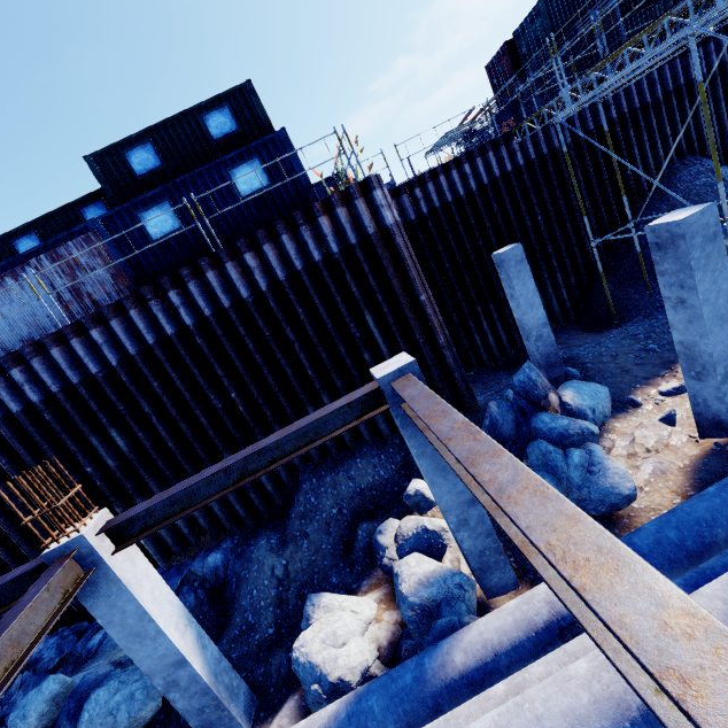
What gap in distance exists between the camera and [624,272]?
14.3m

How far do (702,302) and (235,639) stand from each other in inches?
415

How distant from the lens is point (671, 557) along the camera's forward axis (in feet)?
15.7

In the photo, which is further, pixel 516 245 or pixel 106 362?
pixel 516 245

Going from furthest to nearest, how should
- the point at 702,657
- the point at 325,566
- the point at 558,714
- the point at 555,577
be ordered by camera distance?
the point at 325,566 → the point at 558,714 → the point at 555,577 → the point at 702,657

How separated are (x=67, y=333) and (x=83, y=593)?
605cm

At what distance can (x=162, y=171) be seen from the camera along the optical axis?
41.1 feet

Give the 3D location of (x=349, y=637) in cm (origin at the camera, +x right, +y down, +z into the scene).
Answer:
(-23, 440, 592)

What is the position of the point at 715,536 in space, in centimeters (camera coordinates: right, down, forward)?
(460, 225, 480)

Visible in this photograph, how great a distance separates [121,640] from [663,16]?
48.9ft

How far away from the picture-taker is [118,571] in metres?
5.11

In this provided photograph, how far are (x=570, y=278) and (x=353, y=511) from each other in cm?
1229

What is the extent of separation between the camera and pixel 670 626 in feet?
4.48

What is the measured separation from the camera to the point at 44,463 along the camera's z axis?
16.7ft

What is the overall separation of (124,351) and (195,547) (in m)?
5.56

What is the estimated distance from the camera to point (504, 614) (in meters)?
4.95

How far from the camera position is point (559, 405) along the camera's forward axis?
8704 mm

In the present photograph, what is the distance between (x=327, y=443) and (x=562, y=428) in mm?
5747

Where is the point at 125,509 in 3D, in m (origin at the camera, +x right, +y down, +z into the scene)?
(-6.22, 3.79, 9.62)

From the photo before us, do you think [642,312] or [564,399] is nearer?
[564,399]

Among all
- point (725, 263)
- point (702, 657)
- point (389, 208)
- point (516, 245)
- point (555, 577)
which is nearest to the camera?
point (702, 657)

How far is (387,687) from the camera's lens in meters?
4.80

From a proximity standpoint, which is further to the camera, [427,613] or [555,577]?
[427,613]
